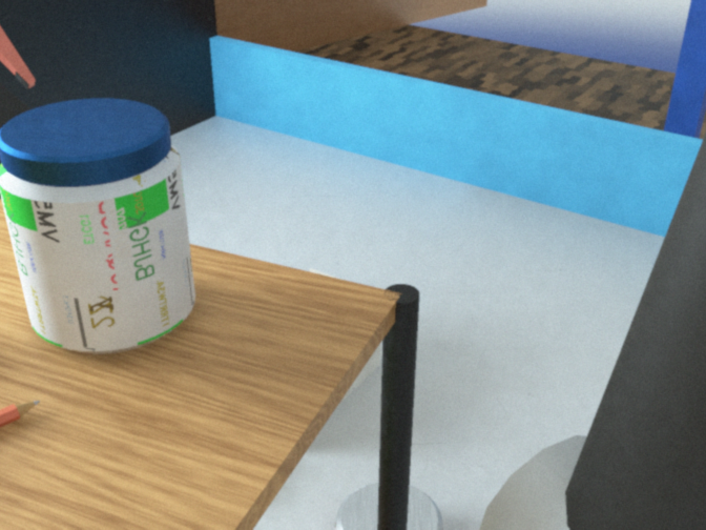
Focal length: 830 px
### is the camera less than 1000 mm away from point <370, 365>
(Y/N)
Y

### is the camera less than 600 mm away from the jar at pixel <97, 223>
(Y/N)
Y

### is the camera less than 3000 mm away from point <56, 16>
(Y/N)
Y

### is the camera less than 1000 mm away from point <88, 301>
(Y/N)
Y

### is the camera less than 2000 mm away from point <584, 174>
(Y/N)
Y

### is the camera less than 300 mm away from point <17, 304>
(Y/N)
N

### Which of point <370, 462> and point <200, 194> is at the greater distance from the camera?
point <200, 194>

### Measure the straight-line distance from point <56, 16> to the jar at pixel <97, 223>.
891 mm

